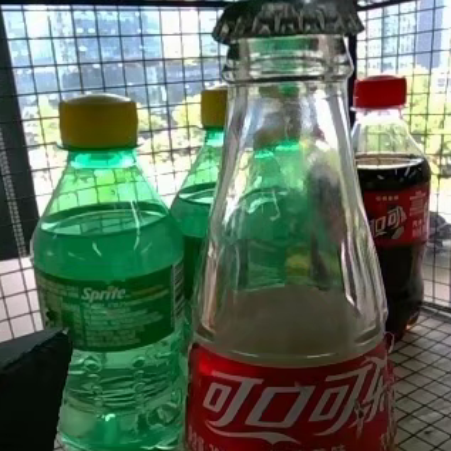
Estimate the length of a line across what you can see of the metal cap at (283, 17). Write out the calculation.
Actual span ≈ 2.9 cm
Endpoints: (217, 24), (356, 11)
Span in the image = √((356 - 217)² + (24 - 11)²) = 140 px
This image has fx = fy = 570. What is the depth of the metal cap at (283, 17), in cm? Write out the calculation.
Distance from the camera = focal length · actual span / span in the image = 570 · 2.9 / 140 = 11.8 cm
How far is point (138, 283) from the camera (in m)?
0.216
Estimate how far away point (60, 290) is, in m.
0.219
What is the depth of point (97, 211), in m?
0.214
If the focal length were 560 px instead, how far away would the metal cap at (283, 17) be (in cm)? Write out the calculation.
Distance from the camera = focal length · actual span / span in the image = 560 · 2.9 / 140 = 11.6 cm
